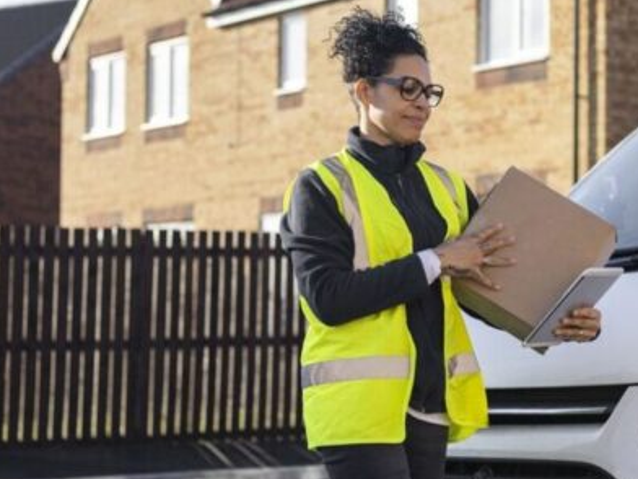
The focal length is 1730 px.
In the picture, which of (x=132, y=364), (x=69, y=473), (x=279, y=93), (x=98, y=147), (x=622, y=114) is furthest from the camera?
(x=98, y=147)

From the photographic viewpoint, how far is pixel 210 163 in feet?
95.1

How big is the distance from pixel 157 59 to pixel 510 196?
26918 mm

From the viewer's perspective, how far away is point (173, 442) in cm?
1500

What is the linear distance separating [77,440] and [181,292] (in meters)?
1.57

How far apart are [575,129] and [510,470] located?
17.4 meters

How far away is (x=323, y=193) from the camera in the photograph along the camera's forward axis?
4006 millimetres

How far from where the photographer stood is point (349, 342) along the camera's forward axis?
3958 millimetres

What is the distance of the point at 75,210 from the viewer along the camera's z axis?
33.3 m

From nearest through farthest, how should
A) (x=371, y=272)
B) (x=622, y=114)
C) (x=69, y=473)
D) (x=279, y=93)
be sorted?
(x=371, y=272), (x=69, y=473), (x=622, y=114), (x=279, y=93)

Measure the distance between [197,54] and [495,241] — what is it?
83.3 feet

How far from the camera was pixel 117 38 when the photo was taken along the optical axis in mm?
31765

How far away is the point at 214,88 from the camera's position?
2874 centimetres

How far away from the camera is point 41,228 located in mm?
14581

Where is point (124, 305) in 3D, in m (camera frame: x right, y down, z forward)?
(-1.66, 0.56, 14.83)

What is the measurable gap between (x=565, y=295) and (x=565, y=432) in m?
0.36

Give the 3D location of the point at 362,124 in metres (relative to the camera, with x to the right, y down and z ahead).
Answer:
(0.11, -0.28, 4.21)

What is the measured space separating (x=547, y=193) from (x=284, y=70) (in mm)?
23179

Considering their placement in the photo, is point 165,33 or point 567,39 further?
point 165,33

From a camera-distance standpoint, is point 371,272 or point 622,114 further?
point 622,114

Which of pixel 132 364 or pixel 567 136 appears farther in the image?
pixel 567 136

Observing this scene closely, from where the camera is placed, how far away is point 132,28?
3139 cm

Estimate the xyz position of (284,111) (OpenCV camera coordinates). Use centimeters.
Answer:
(-54, -199, 2697)
